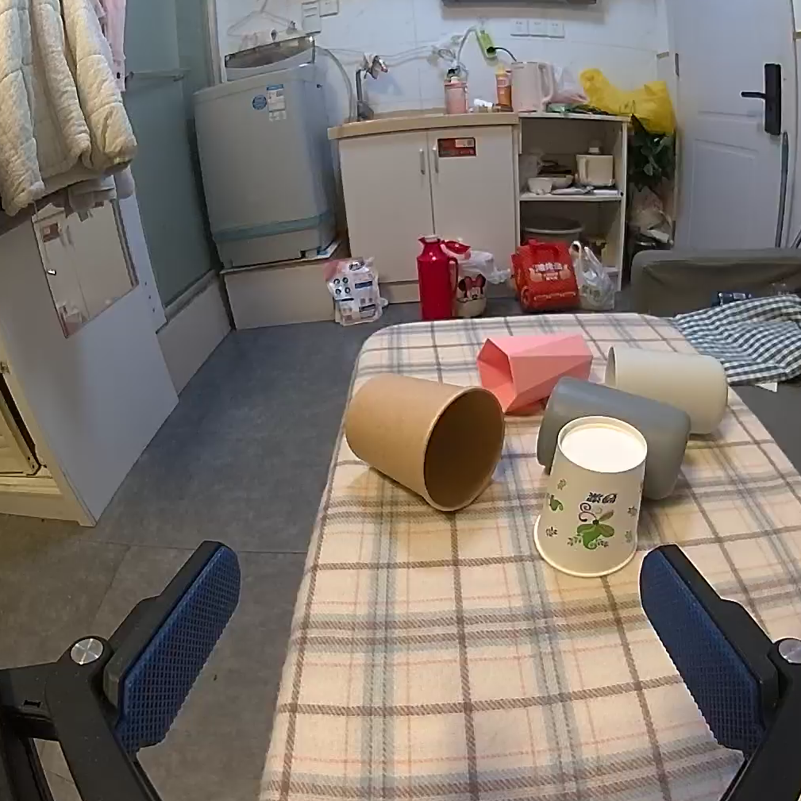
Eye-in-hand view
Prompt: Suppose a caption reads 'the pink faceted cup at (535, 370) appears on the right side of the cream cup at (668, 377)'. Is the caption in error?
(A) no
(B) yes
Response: B

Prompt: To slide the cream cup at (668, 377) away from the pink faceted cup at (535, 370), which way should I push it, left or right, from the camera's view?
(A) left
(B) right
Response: B

